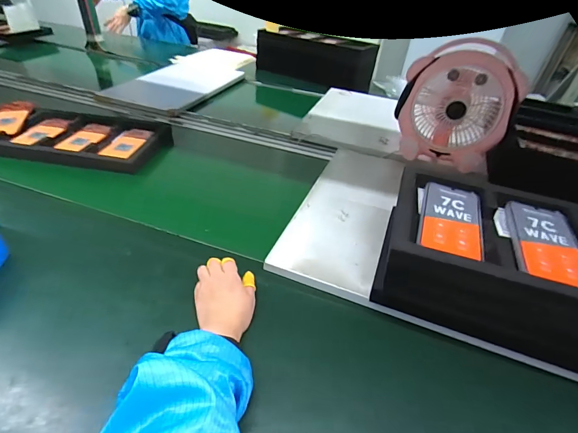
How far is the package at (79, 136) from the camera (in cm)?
83.8
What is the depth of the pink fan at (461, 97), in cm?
78.4
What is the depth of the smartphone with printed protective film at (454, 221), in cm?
46.0
